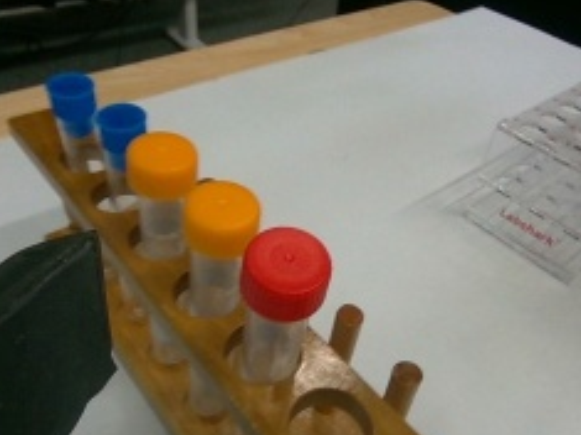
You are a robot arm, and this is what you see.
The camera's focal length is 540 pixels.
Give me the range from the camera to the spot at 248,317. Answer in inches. 5.2 inches, roughly.
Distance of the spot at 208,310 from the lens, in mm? I'd say 166 millimeters.
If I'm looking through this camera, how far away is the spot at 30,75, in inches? 66.6 inches or so.
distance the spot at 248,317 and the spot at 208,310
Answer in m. Around 0.037 meters.
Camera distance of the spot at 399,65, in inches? Close to 20.7 inches.
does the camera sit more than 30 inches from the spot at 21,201 nope
